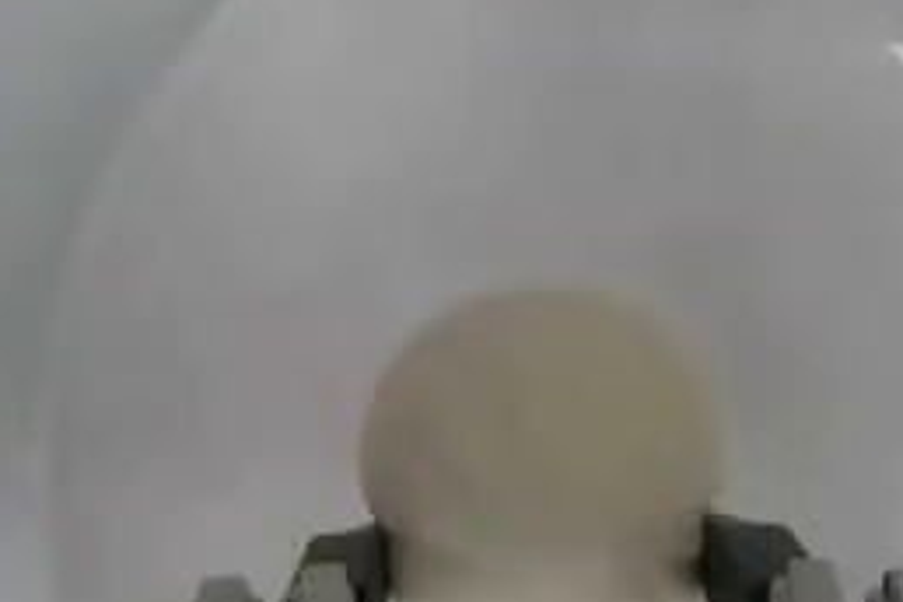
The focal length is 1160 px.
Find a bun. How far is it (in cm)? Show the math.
Pixel: (533, 439)
Edge pixels: (362, 472), (719, 472)
Span in the image = 719 - 362 = 357 px
Actual span ≈ 7.2 cm
Distance from the camera = focal length * actual span / span in the image = 1160 * 7.2 / 357 = 23.4 cm
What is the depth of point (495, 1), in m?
0.280
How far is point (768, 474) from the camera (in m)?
0.303
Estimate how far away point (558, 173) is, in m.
0.292
